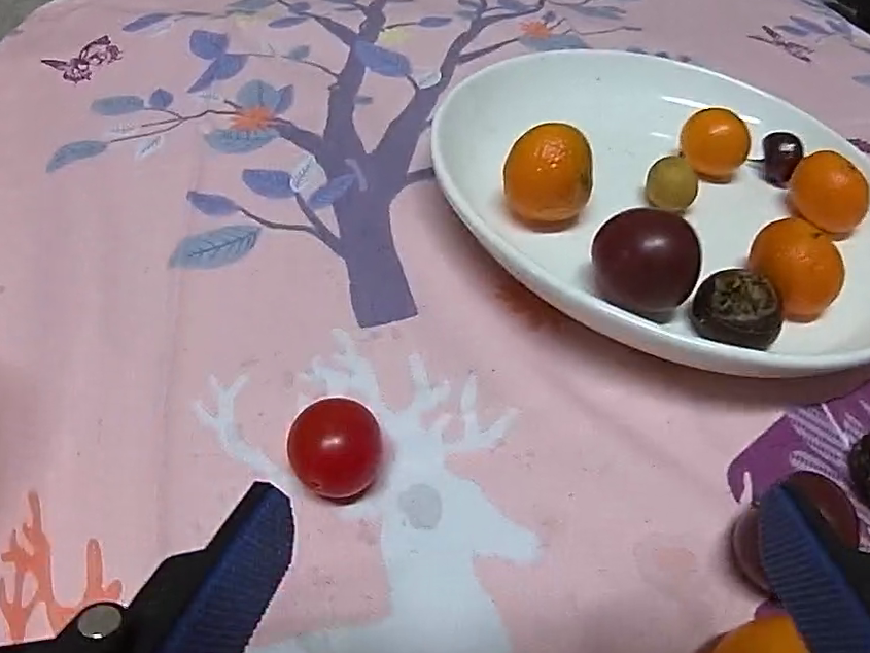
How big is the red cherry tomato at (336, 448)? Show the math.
True size ≈ 3.1 cm
Edge pixels: (308, 406), (365, 492)
Apparent size = √((365 - 308)² + (492 - 406)²) = 103 px
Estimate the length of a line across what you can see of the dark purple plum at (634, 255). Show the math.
True size ≈ 4.1 cm
Edge pixels: (593, 241), (698, 278)
Apparent size = √((698 - 593)² + (278 - 241)²) = 111 px
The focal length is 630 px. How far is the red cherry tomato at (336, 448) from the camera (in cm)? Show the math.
Depth = focal length × true size / apparent size = 630 × 3.1 / 103 = 19.0 cm
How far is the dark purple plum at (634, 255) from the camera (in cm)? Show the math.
Depth = focal length × true size / apparent size = 630 × 4.1 / 111 = 23.3 cm
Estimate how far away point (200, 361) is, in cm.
21.1
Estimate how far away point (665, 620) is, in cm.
17.1
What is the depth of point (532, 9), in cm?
48.3
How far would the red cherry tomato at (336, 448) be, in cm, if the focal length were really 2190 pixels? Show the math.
Depth = focal length × true size / apparent size = 2190 × 3.1 / 103 = 65.9 cm
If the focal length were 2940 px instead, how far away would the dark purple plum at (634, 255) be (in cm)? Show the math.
Depth = focal length × true size / apparent size = 2940 × 4.1 / 111 = 108.6 cm
